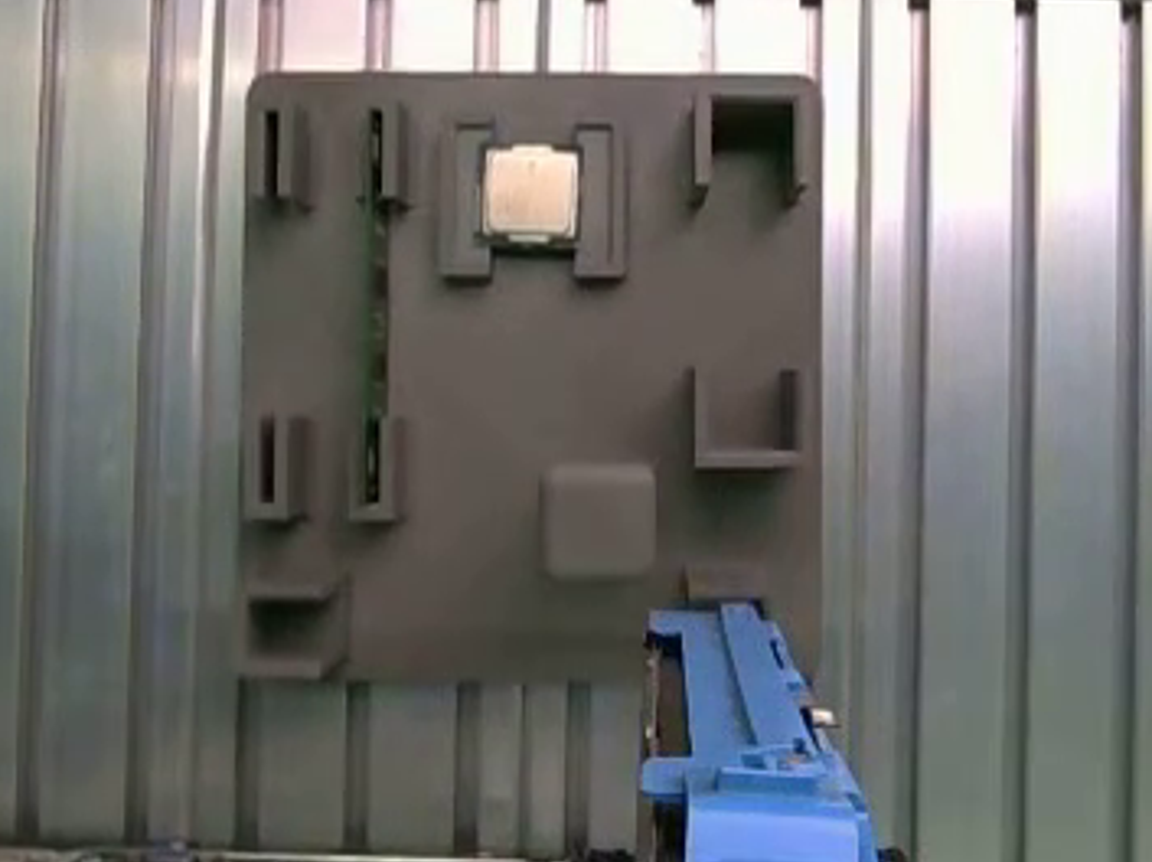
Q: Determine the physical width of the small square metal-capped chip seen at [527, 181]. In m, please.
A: 0.033 meters
